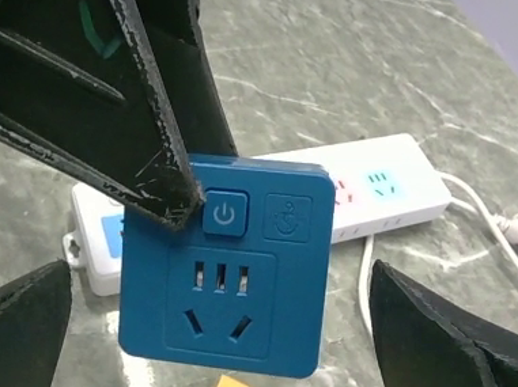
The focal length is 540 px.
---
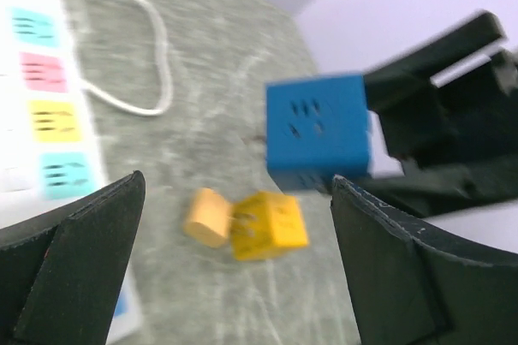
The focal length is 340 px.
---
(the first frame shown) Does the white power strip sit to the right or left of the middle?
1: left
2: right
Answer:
2
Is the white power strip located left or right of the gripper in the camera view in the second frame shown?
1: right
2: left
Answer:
2
